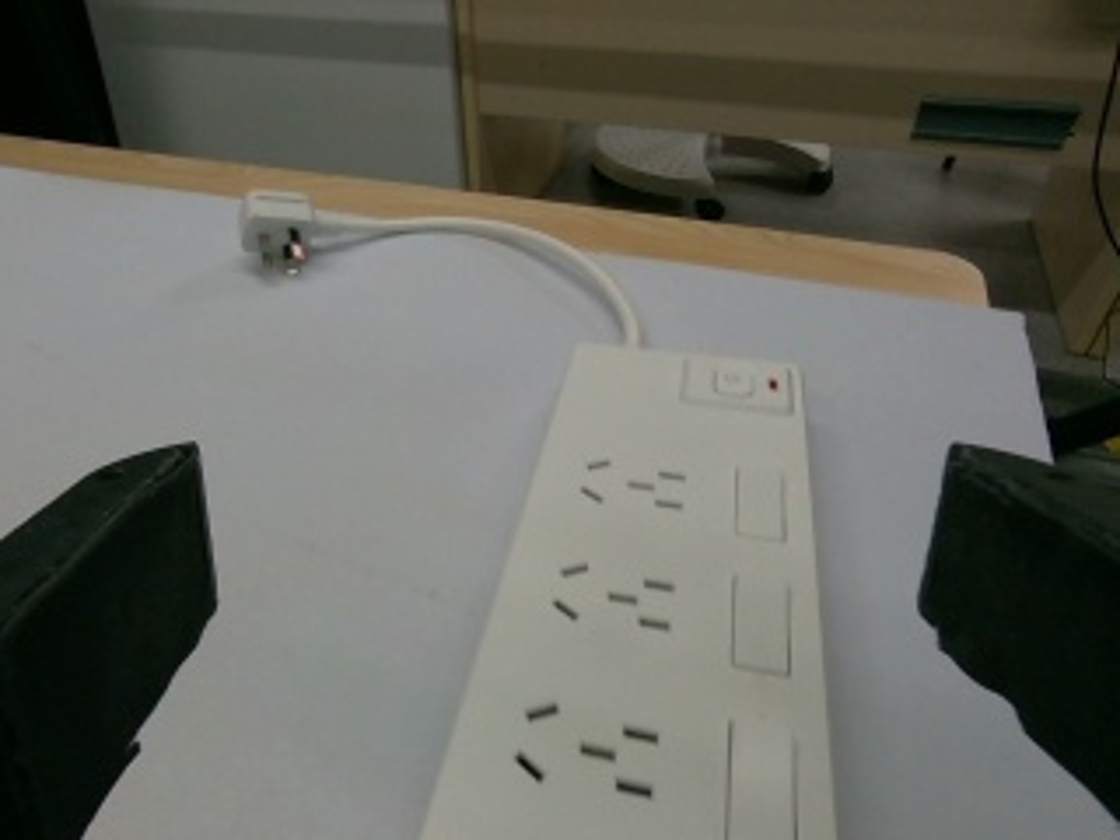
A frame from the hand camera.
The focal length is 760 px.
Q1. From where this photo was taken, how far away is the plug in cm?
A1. 38.8 cm.

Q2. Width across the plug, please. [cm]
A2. 3.3 cm.

